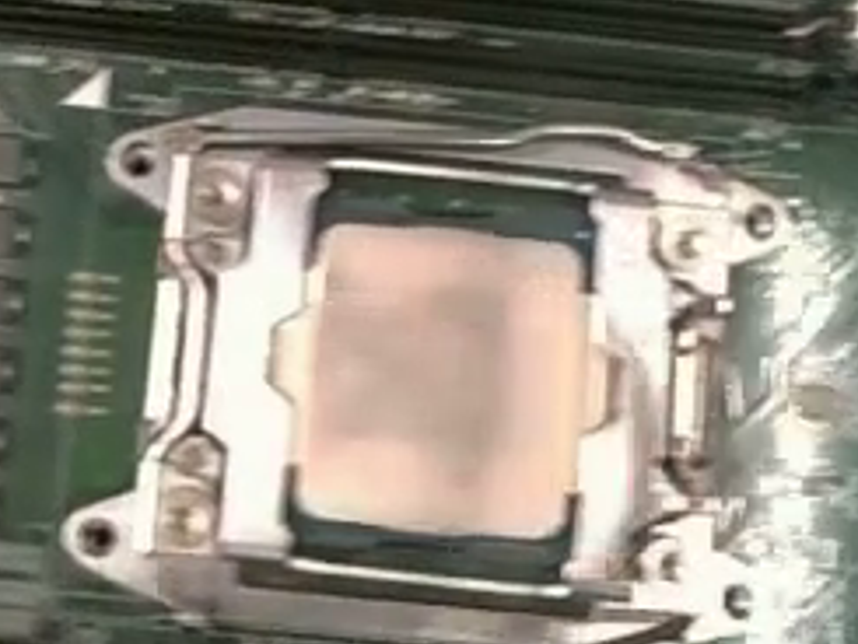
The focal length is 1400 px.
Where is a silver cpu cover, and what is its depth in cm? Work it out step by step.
Position in the image: (429, 425)
Edges: (153, 351), (711, 408)
Apparent size = sqrt((711 - 153)^2 + (408 - 351)^2) = 561 px
Physical size ≈ 8.1 cm
Distance = focal length * physical size / apparent size = 1400 * 8.1 / 561 = 20.2 cm
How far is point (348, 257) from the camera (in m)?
0.201
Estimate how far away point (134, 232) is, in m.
0.208
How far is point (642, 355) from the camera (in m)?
0.201
